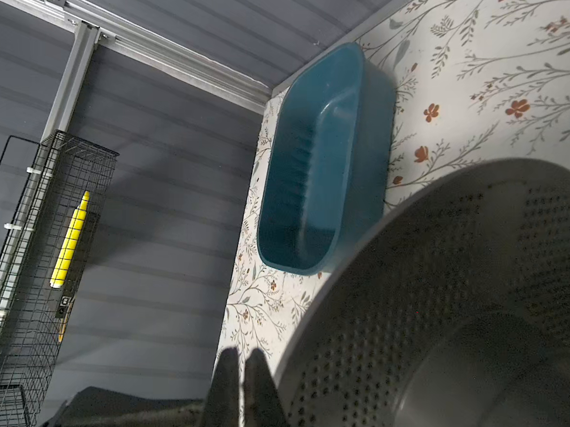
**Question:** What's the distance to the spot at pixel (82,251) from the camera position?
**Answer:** About 41.6 centimeters.

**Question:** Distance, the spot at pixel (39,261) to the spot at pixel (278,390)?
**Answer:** About 55.8 centimeters.

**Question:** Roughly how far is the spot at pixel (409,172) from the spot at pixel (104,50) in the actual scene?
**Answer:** About 57.7 centimeters.

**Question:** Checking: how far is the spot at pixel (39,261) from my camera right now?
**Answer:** About 49.4 centimeters.

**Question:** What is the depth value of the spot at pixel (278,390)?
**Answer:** About 10.8 centimeters.

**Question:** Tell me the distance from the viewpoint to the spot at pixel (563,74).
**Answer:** About 24.5 centimeters.

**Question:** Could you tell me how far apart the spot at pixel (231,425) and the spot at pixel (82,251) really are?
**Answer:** About 43.8 centimeters.

